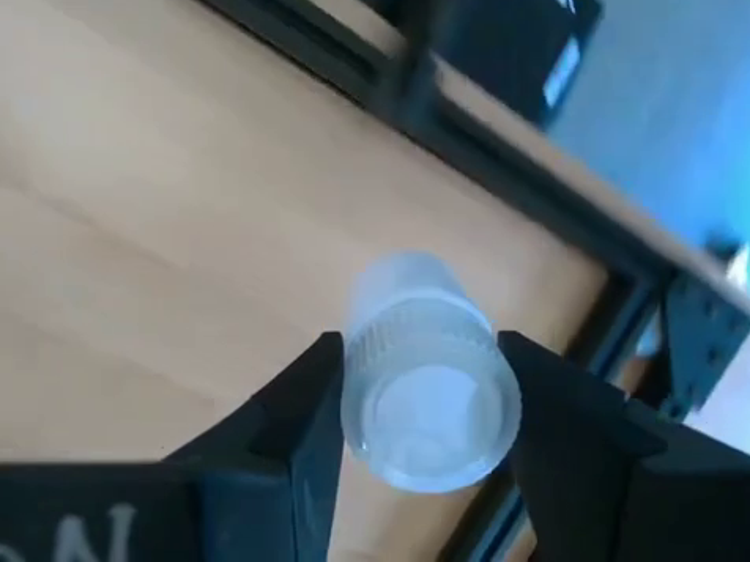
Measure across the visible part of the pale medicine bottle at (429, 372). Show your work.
Actual size ≈ 2.9 cm
Opposite edges: (344, 372), (512, 372)
Size in the image = 512 − 344 = 168 px
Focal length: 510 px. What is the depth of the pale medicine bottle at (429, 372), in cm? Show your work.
Depth = focal length × actual size ÷ size in the image = 510 × 2.9 ÷ 168 = 8.8 cm
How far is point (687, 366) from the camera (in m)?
0.262
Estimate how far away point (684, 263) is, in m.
0.267
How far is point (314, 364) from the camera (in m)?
0.091
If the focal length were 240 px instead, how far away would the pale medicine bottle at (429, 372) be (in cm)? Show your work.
Depth = focal length × actual size ÷ size in the image = 240 × 2.9 ÷ 168 = 4.1 cm
